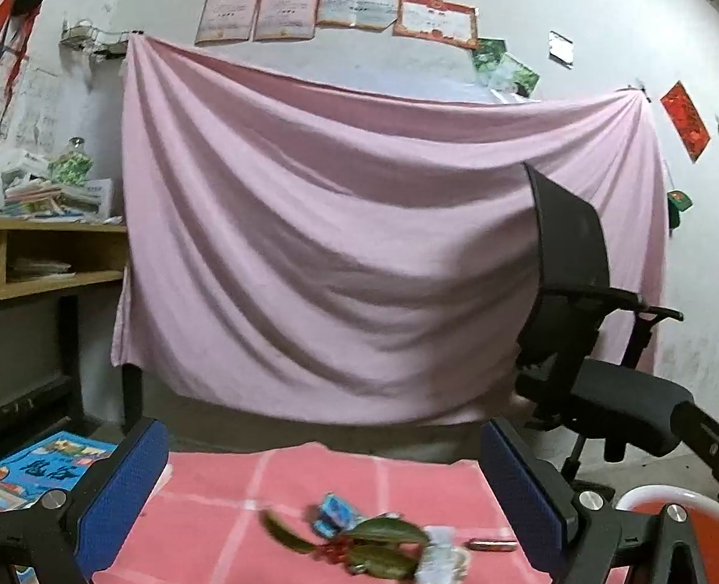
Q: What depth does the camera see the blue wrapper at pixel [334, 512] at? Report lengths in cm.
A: 22 centimeters
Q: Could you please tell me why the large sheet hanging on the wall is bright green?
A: It's actually pink, not green.
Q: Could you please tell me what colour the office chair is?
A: Black.
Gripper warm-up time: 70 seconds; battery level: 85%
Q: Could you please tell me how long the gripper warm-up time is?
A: The gripper warm-up time is 70 seconds.
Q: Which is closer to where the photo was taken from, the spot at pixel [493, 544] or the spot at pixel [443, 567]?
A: the spot at pixel [443, 567]
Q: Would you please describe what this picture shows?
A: Seen between two gripper fingers, a checked cloth holds leaves and a few small items, with a desk chair, a shelf and a large hanging sheet in the room behind.
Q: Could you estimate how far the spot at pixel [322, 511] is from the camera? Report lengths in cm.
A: 22 centimeters
